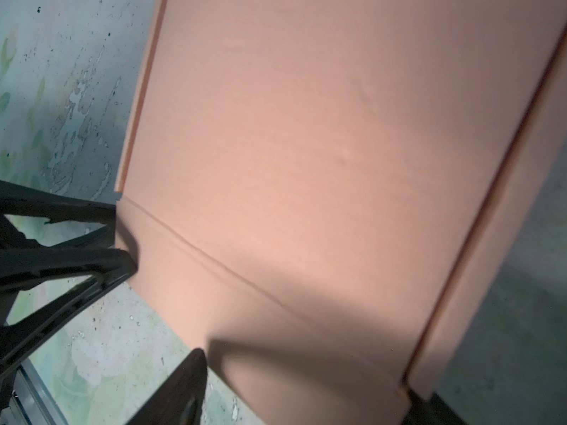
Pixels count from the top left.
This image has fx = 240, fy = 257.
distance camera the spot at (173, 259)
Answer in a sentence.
That's 9.6 cm.

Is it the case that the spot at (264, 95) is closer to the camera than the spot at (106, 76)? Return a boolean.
true

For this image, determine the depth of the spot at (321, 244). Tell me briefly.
Around 6.4 cm.

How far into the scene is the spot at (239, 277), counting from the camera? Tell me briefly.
Looks like 7.7 cm.

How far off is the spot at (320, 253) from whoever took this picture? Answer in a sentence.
The depth is 6.4 cm.

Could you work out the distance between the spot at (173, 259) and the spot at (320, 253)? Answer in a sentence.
I'd say 6.3 cm.

